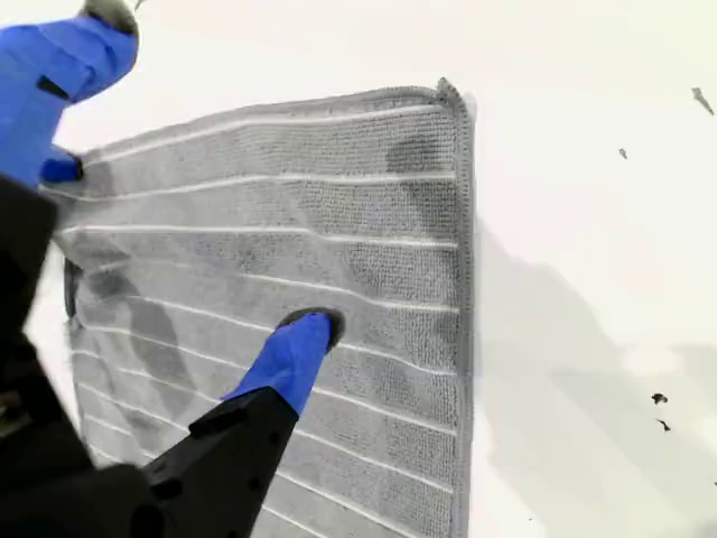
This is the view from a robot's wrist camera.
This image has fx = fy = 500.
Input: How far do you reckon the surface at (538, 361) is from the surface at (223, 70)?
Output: around 184 millimeters
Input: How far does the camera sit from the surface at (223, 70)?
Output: around 233 millimeters
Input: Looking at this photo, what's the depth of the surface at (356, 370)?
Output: around 213 millimeters
